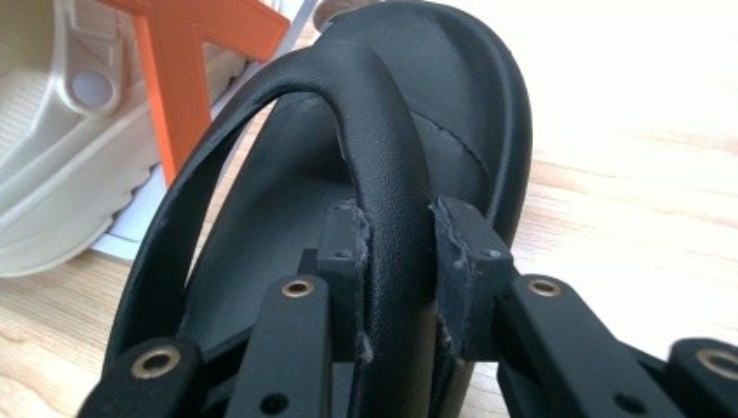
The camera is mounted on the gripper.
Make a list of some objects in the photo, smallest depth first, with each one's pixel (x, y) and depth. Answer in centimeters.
- orange plastic rack: [171, 35], 16.2 cm
- white foam clog: [77, 133], 17.1 cm

